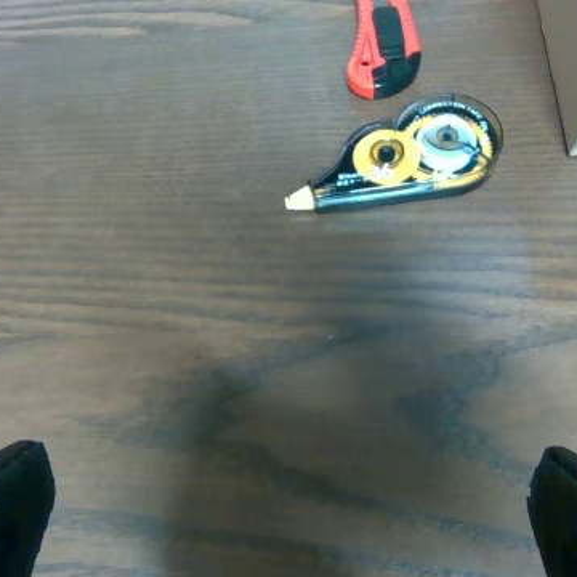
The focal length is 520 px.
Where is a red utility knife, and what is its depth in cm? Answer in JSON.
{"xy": [388, 50], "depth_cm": 26.7}
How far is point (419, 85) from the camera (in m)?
0.287
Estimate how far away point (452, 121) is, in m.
0.243
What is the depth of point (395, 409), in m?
0.206
